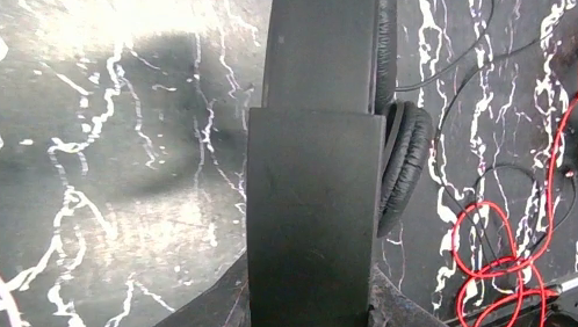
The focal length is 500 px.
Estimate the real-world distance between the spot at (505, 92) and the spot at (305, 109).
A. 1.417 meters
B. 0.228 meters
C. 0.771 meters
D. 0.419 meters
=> D
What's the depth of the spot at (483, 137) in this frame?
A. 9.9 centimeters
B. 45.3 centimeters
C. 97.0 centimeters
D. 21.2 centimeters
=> B
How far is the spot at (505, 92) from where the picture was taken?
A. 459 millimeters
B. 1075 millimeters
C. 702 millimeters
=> A
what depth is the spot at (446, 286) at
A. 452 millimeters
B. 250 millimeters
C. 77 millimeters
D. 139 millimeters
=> A
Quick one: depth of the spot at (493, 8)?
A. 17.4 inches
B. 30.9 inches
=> A
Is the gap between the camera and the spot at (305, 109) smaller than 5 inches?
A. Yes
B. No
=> A
